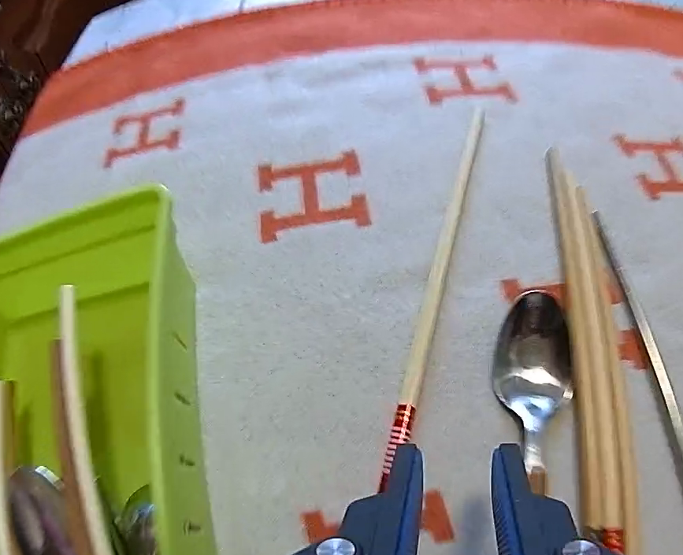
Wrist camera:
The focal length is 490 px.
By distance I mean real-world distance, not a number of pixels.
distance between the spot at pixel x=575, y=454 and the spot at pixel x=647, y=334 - 6 cm
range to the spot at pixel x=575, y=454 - 14 cm
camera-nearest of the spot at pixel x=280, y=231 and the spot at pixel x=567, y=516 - the spot at pixel x=567, y=516
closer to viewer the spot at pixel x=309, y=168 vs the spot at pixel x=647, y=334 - the spot at pixel x=647, y=334
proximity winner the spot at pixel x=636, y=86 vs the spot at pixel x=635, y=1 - the spot at pixel x=636, y=86
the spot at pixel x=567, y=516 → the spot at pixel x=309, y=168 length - 18 cm
